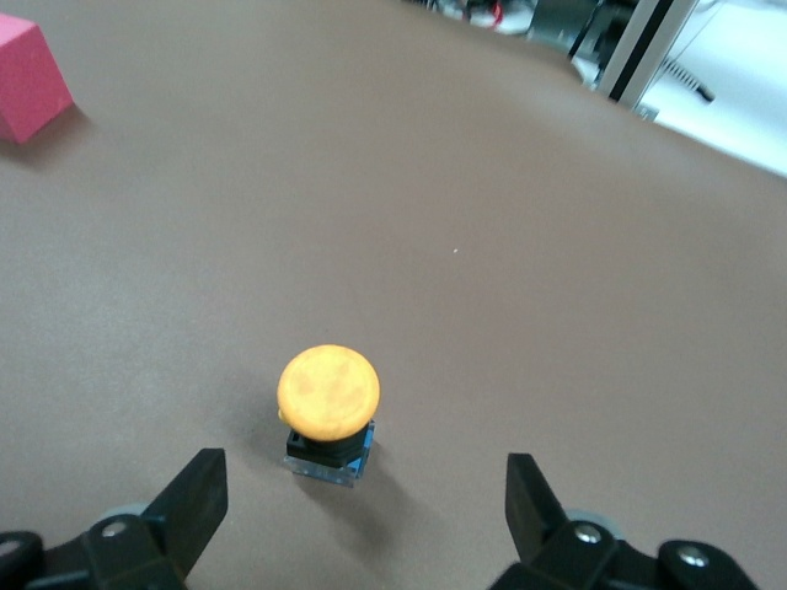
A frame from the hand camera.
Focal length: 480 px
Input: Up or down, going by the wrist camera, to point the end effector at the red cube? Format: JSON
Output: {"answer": "up"}
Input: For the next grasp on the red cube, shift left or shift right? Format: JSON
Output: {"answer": "left"}
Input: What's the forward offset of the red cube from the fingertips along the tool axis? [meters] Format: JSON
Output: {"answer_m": 0.184}
